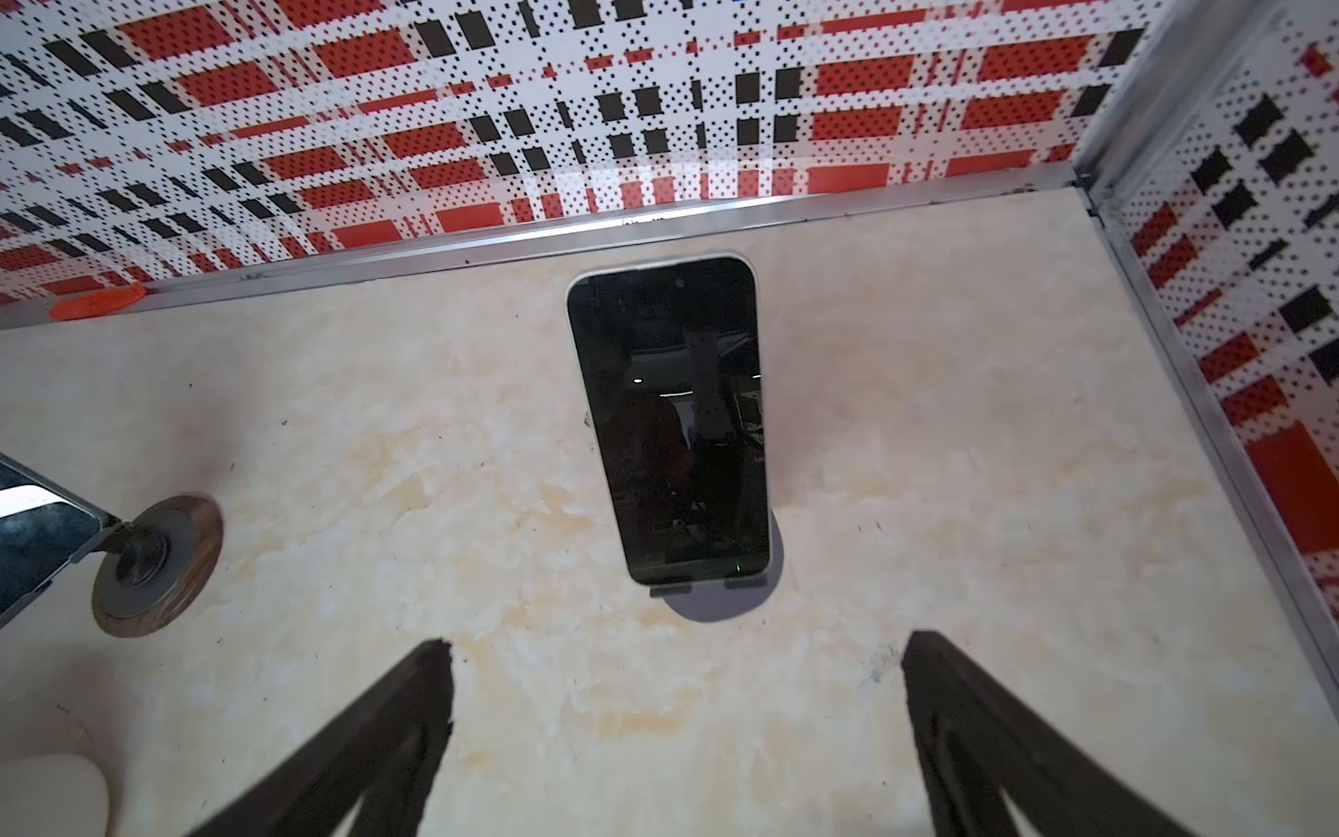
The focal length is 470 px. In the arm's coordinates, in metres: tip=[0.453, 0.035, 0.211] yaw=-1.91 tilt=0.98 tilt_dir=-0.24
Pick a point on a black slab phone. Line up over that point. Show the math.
Black slab phone: pixel (674, 420)
Where the gripper would land: (726, 690)
Offset right in the image ~ -0.010 m
Offset up in the image ~ 0.090 m
Image right, in the arm's axes = (cos(yaw), sin(yaw)) = (cos(-1.91), sin(-1.91)) = (-0.333, -0.943)
Image up, in the arm's axes = (-sin(yaw), cos(yaw)) = (0.943, -0.333)
Move = offset right * image right + offset up * image up = -0.010 * (-0.333, -0.943) + 0.090 * (0.943, -0.333) = (0.088, -0.021) m
New position = tip + move = (0.453, 0.035) + (0.088, -0.021) = (0.541, 0.014) m
Distance to move = sqrt(0.088**2 + (-0.021)**2) = 0.090 m
Lined up before moving (within 0.02 m)? 0.090 >= 0.02, so no
